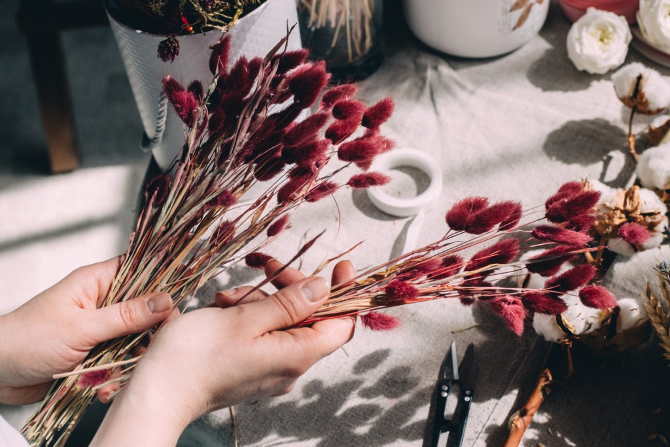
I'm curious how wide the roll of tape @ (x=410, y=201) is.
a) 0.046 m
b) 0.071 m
b) 0.071 m
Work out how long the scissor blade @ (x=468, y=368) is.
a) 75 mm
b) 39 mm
b) 39 mm
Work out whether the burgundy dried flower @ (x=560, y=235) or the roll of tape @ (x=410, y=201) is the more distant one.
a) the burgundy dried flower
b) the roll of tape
b) the roll of tape
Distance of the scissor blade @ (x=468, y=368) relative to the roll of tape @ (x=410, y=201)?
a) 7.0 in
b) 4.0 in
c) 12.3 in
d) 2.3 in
a) 7.0 in
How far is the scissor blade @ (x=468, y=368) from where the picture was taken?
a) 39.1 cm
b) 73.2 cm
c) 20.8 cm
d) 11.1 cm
b) 73.2 cm
